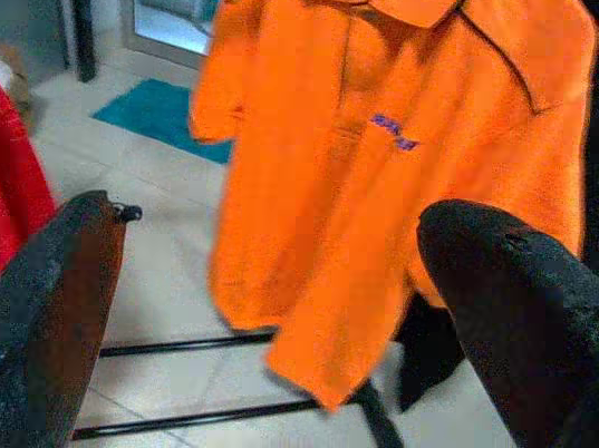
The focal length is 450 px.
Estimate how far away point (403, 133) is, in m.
0.440
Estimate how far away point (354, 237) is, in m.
0.510
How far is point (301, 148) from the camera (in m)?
0.545
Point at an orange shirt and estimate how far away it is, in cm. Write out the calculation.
Position in the image: (369, 107)
Edge pixels: (232, 161), (581, 161)
Apparent span = 581 - 232 = 349 px
Physical span ~ 36.9 cm
Depth = focal length * physical span / apparent span = 450 * 36.9 / 349 = 47.6 cm
